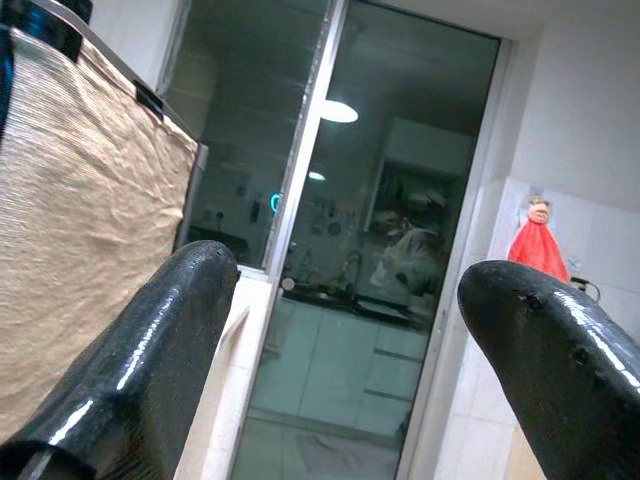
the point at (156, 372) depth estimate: 6.0 cm
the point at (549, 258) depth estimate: 113.4 cm
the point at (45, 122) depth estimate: 26.6 cm
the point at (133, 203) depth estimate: 38.9 cm
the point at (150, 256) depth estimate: 46.3 cm
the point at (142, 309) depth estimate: 6.8 cm
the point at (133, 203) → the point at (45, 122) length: 13.1 cm
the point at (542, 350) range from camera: 7.1 cm
